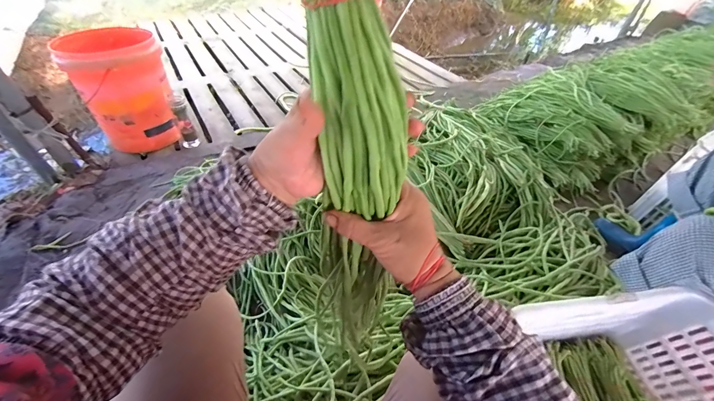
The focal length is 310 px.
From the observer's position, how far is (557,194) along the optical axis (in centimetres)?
114.5

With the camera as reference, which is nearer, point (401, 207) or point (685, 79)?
point (401, 207)

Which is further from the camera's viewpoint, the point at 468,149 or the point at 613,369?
the point at 468,149

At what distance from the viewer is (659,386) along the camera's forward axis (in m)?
0.64

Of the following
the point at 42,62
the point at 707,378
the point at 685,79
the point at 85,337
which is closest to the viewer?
the point at 85,337

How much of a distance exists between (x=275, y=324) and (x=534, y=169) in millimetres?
811

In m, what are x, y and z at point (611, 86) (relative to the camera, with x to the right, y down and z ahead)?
(1.063, -0.475, 1.308)

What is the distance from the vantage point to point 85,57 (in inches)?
37.04

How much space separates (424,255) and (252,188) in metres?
0.15

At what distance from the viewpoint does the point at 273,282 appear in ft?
2.49

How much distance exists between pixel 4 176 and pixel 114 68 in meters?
1.39

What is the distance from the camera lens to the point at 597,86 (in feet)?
4.41

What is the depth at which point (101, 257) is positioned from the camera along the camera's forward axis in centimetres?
24.8

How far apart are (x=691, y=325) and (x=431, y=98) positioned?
1374 mm

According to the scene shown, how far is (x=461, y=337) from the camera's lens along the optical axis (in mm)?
242

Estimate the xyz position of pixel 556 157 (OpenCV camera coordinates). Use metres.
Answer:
(0.764, -0.166, 1.201)

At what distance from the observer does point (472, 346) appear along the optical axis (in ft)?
0.77

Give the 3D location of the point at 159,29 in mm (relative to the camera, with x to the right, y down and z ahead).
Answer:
(-1435, -1248, 2280)

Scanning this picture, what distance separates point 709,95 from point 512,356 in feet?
6.34

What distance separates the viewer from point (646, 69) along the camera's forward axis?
145.0cm

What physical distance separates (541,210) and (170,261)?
0.91m

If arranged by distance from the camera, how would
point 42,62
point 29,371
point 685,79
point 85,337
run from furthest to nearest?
point 42,62
point 685,79
point 85,337
point 29,371

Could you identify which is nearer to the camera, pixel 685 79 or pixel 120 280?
pixel 120 280
